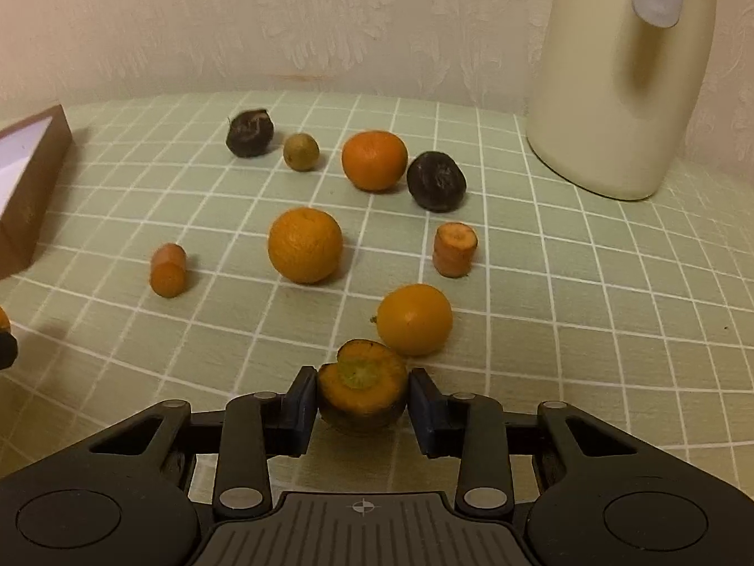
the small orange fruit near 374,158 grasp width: 42 millimeters
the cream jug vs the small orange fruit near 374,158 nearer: The cream jug
